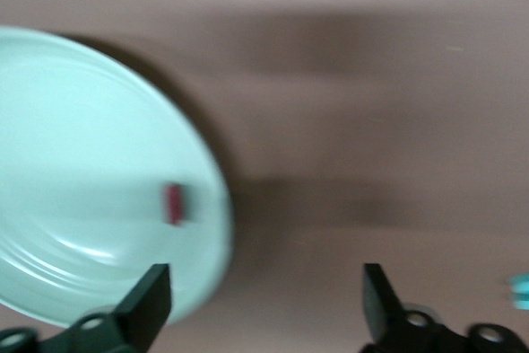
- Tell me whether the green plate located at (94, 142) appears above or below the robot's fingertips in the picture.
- above
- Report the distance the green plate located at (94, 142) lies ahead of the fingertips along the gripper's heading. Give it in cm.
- 4.0 cm
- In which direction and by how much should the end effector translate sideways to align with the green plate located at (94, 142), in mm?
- 103 mm to the left
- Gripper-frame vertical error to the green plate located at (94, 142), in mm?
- 58 mm up
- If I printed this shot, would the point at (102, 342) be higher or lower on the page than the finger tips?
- lower
